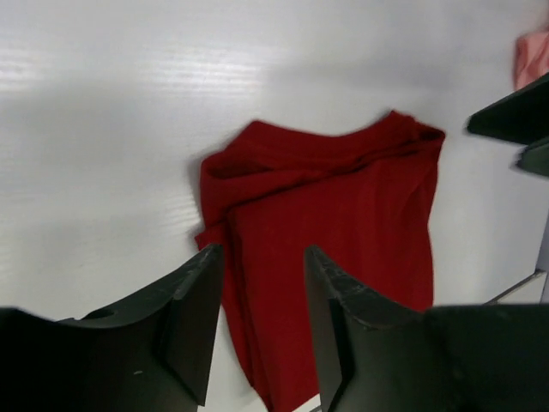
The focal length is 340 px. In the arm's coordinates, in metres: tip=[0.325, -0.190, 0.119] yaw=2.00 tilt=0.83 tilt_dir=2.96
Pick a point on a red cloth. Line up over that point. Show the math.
Red cloth: pixel (285, 190)
Going straight down, the gripper lands at: (188, 204)
Error right in the picture ≈ 0.075 m
Error up in the picture ≈ 0.003 m
Picture right, in the arm's axes = (cos(yaw), sin(yaw)) = (cos(2.00), sin(2.00)) = (-0.416, 0.909)
Picture up, in the arm's axes = (-sin(yaw), cos(yaw)) = (-0.909, -0.416)
Move = error right × picture right + error up × picture up = 0.075 × (-0.416, 0.909) + 0.003 × (-0.909, -0.416) = (-0.034, 0.067) m
Goal = tip + move = (0.325, -0.190) + (-0.034, 0.067) = (0.291, -0.123) m
Distance to move = √((-0.034)² + 0.067²) = 0.075 m
Lined up already (within 0.02 m)? 0.075 ≥ 0.02, so no
